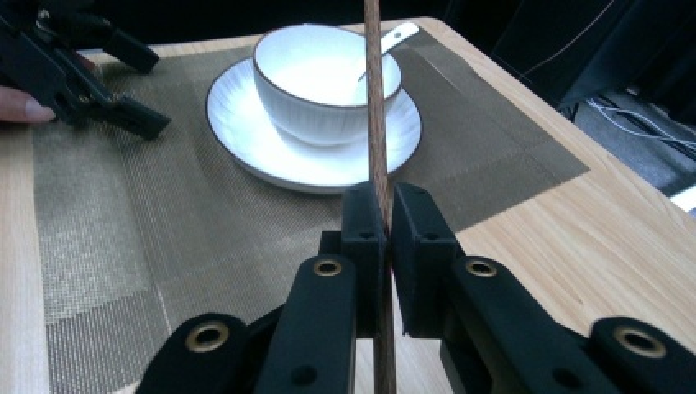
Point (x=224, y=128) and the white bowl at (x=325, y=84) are 3.5in apart.
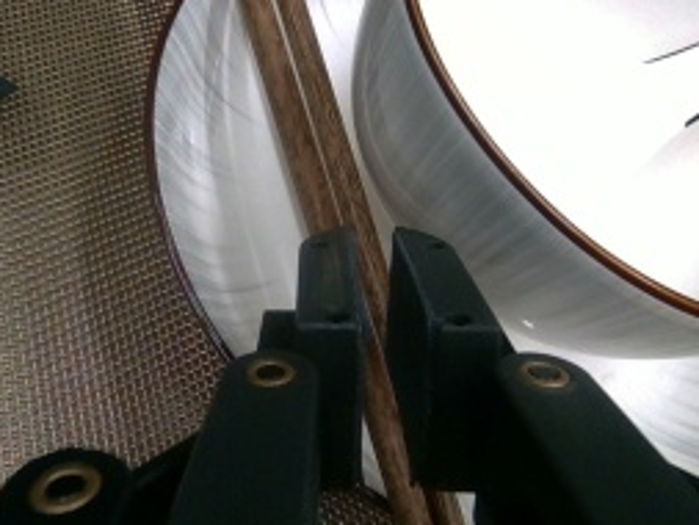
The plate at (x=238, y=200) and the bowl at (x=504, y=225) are 2.7in apart.
